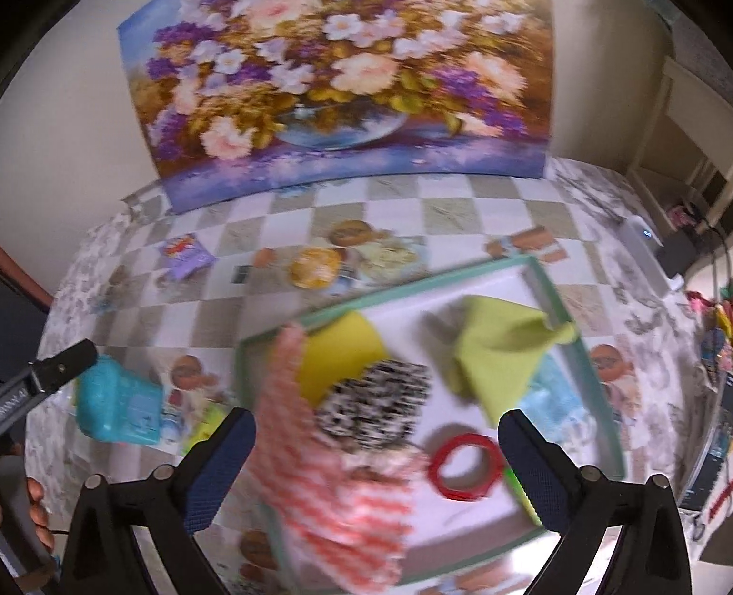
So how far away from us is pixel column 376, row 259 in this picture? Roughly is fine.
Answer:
It's 30 cm away.
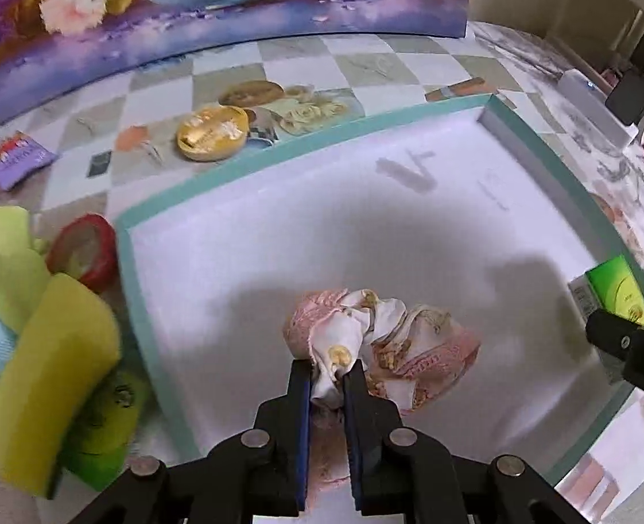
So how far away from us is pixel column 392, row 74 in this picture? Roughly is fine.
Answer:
It's 29 cm away.
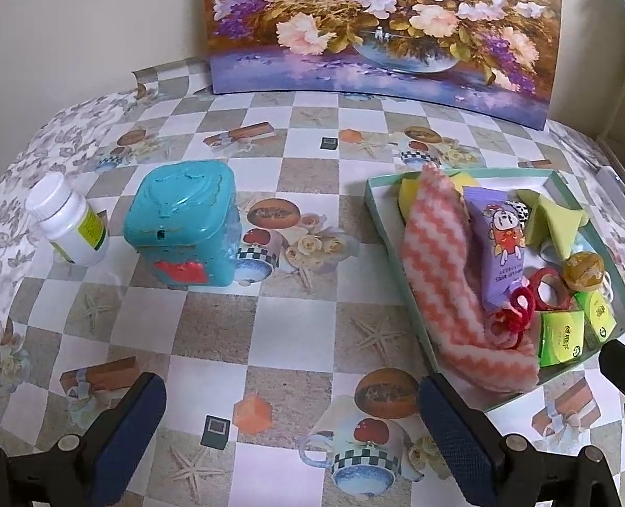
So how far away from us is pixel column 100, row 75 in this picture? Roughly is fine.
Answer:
It's 51 cm away.
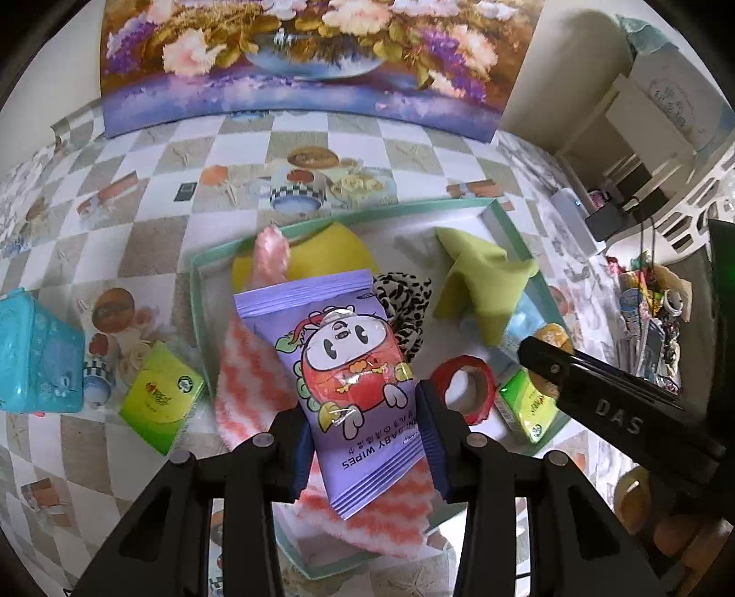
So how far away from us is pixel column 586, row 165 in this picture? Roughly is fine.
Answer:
It's 48 cm away.
